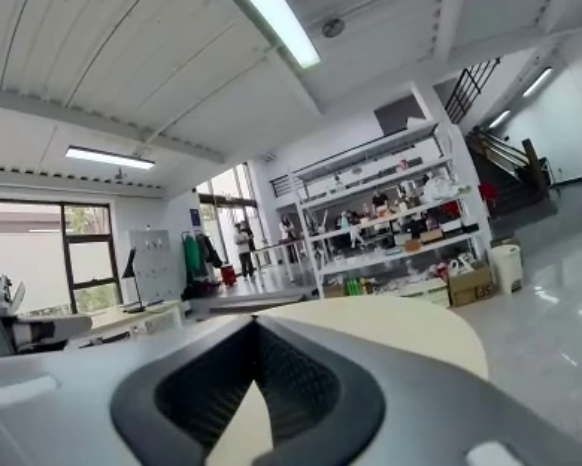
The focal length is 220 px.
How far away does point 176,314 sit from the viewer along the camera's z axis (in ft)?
5.685

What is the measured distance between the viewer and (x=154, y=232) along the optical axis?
138.92 inches

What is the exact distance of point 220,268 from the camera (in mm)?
4898

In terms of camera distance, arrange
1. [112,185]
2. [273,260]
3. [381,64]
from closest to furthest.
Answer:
[381,64] → [112,185] → [273,260]

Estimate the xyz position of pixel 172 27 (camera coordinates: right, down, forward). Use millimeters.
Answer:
(-861, -1543, 1124)

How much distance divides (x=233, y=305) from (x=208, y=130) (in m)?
2.818

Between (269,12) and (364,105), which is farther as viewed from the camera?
(364,105)

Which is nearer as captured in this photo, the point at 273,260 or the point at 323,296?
the point at 323,296

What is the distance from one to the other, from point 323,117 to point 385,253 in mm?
1995

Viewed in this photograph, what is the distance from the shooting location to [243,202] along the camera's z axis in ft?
18.239

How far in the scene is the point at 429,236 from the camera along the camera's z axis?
224.9cm

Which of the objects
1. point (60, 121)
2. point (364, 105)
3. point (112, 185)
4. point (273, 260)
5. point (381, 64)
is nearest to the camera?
point (60, 121)

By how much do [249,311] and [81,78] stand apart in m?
3.678

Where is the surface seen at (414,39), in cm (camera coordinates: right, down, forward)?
(151.1, -214.4, 189.4)

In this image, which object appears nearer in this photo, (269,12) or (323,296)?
(269,12)

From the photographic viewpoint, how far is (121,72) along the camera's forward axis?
1.309 m

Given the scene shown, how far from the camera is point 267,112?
275.7 cm

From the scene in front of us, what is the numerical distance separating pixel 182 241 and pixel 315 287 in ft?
10.019

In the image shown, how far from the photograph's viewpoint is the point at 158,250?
11.687 feet

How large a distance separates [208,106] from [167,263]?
2824 mm

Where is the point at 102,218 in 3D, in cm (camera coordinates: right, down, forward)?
(-338.8, -16.9, 321.4)

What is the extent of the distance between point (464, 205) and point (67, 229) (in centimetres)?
568.6

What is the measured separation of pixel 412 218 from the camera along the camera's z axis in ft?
13.908
